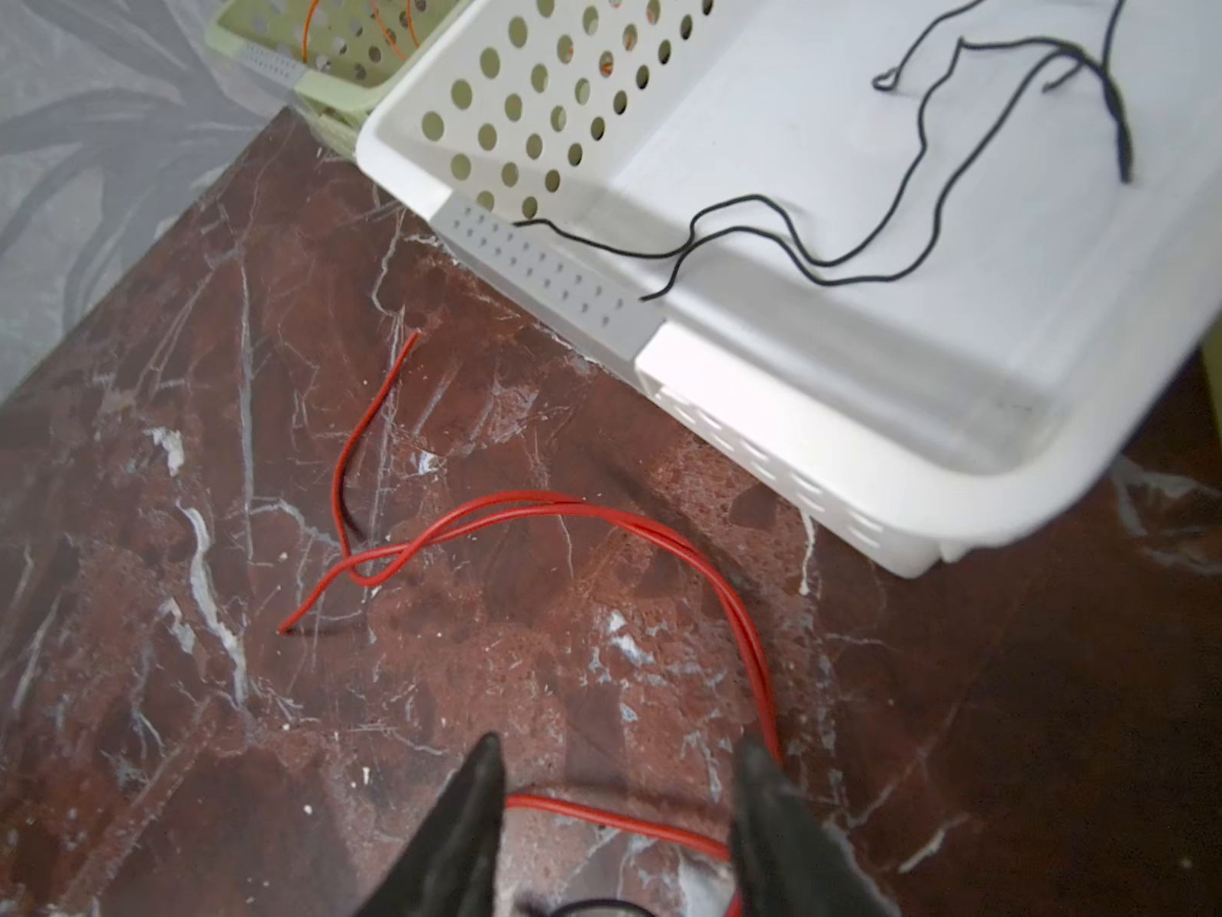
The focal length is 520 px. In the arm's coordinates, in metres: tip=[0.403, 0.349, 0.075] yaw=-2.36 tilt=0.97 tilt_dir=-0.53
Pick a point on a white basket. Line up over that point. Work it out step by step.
White basket: pixel (929, 406)
Going straight down, the gripper lands at: (686, 747)
Error right in the picture ≈ 0.082 m
Error up in the picture ≈ 0.082 m
Picture right, in the arm's axes = (cos(yaw), sin(yaw)) = (cos(-2.36), sin(-2.36)) = (-0.710, -0.704)
Picture up, in the arm's axes = (-sin(yaw), cos(yaw)) = (0.704, -0.710)
Move = error right × picture right + error up × picture up = 0.082 × (-0.710, -0.704) + 0.082 × (0.704, -0.710) = (0.000, -0.116) m
New position = tip + move = (0.403, 0.349) + (0.000, -0.116) = (0.403, 0.233) m
Distance to move = √(0.000² + (-0.116)²) = 0.116 m
Lined up before moving (within 0.02 m)? 0.116 ≥ 0.02, so no
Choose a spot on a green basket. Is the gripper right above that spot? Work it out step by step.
Green basket: pixel (353, 46)
Going straight down, the gripper lands at: (686, 747)
Error right in the picture ≈ -0.177 m
Error up in the picture ≈ 0.374 m
Picture right, in the arm's axes = (cos(yaw), sin(yaw)) = (cos(-2.36), sin(-2.36)) = (-0.710, -0.704)
Picture up, in the arm's axes = (-sin(yaw), cos(yaw)) = (0.704, -0.710)
Move = error right × picture right + error up × picture up = -0.177 × (-0.710, -0.704) + 0.374 × (0.704, -0.710) = (0.389, -0.141) m
New position = tip + move = (0.403, 0.349) + (0.389, -0.141) = (0.792, 0.208) m
Distance to move = √(0.389² + (-0.141)²) = 0.414 m
Lined up (within 0.02 m)? 0.414 ≥ 0.02, so no
